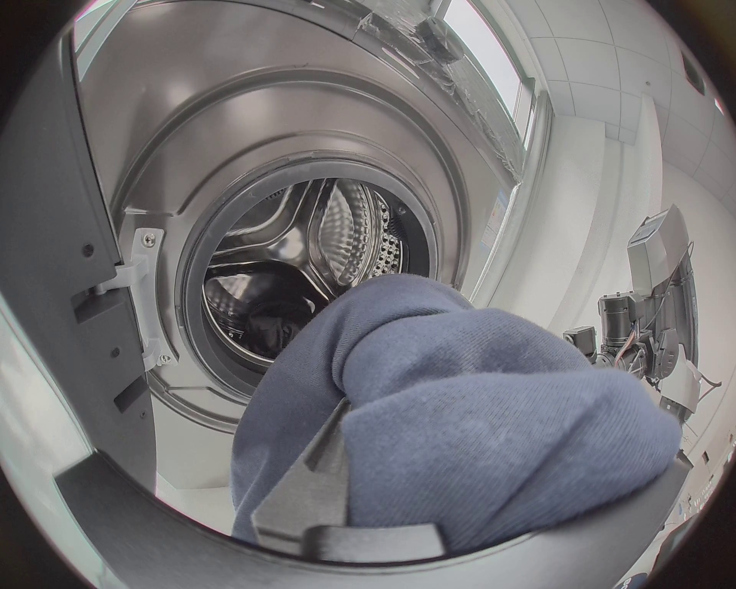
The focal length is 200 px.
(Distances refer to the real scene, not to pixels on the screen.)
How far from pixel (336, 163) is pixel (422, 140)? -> 10.5 cm
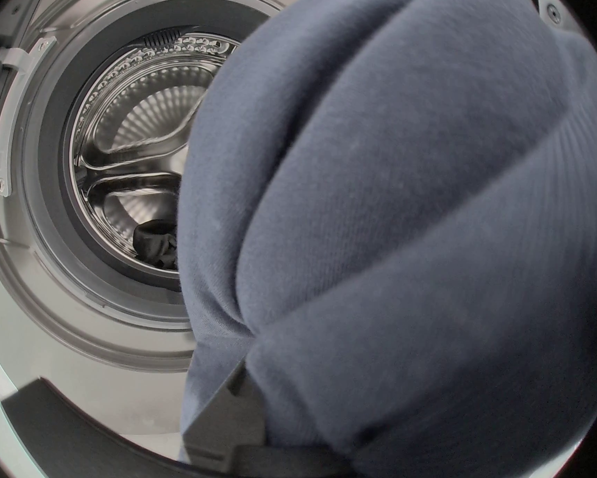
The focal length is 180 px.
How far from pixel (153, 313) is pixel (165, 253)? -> 12.3 cm
